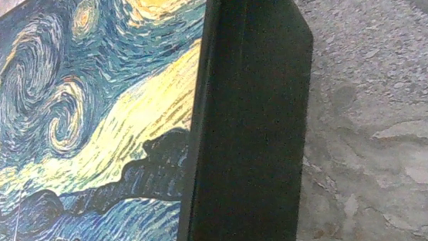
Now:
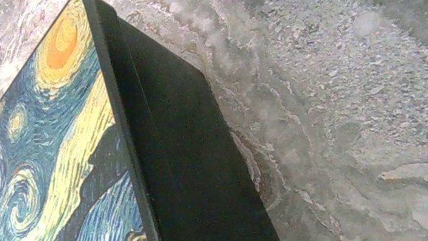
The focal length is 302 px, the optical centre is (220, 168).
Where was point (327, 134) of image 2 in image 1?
[324, 99]
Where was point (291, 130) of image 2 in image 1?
hidden
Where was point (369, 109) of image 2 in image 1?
[364, 72]
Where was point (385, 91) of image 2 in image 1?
[380, 54]
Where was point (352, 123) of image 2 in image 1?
[348, 86]
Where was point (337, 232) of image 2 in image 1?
[333, 192]
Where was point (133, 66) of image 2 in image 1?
moved
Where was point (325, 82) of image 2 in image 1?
[322, 49]
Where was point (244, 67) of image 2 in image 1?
hidden
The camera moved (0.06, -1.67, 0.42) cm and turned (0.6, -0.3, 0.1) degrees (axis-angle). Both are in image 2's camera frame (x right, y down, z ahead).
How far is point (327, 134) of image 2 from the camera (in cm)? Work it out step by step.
Same point in image 1: (324, 99)
Lens distortion: small
With the camera's turn undone = (324, 99) rotated by (-0.6, 0.3, -0.1) degrees = (325, 102)
Parallax in y = 102 − 134 = -32 px
Pixels from centre = 102 − 168 = -66 px
Depth = (focal length × move down − pixels from centre × move ahead) ÷ parallax = (302 × (-1.67) − (-66) × 0.42) ÷ (-32) = (-504.34 − (-27.72)) ÷ (-32) = -476.62 ÷ (-32) = 14.9 cm
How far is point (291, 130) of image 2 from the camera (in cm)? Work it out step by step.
Same point in image 1: hidden, so can't triangulate
Depth by eye ≈ 15.7 cm
